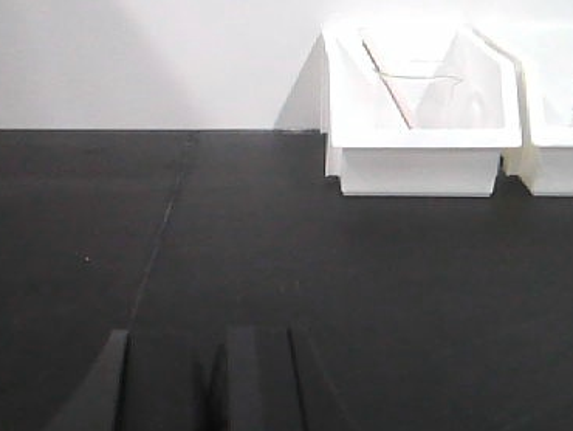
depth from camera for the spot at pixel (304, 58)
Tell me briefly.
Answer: Roughly 85.2 cm from the viewpoint.
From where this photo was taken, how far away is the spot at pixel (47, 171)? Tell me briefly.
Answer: Estimated at 74.7 cm.
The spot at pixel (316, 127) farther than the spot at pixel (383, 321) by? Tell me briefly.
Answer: 38.0 cm more distance.
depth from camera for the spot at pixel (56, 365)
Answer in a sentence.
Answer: Its depth is about 44.5 cm.
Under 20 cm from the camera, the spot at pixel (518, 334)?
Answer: no
